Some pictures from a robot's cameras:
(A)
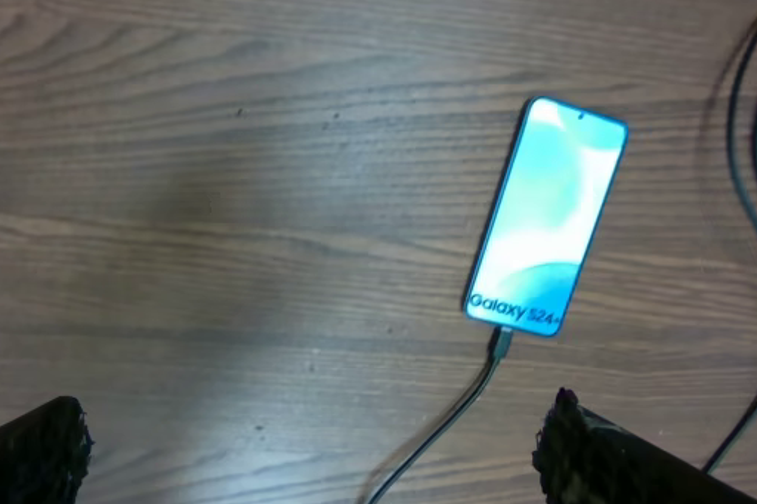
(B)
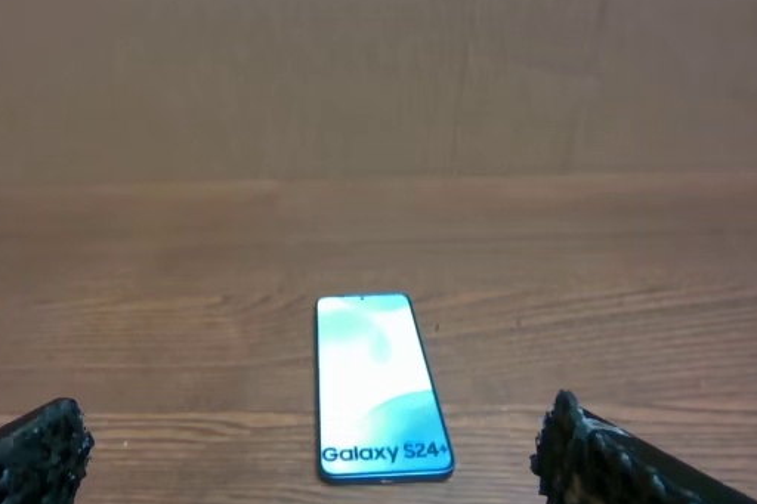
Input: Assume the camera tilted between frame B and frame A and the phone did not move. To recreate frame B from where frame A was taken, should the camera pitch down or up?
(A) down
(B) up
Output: (B) up
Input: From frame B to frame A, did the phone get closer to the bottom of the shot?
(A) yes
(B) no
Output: (B) no
